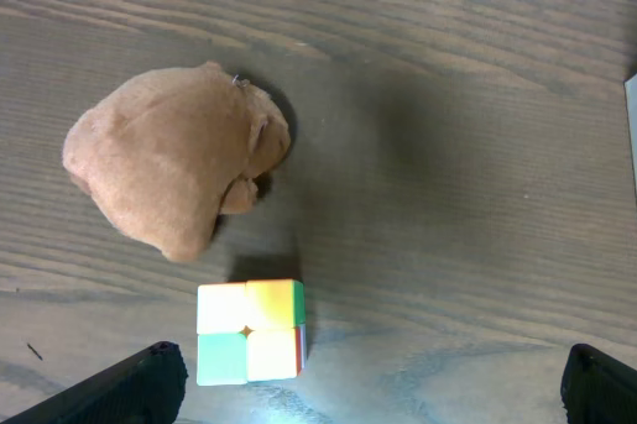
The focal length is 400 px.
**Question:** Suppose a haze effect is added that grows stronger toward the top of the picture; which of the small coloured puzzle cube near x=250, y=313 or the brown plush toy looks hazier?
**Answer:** the brown plush toy

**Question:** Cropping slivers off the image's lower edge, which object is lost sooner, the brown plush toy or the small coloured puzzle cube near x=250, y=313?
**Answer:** the small coloured puzzle cube

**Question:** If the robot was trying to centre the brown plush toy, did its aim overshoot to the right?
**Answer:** yes

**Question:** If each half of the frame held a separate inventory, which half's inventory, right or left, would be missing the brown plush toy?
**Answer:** right

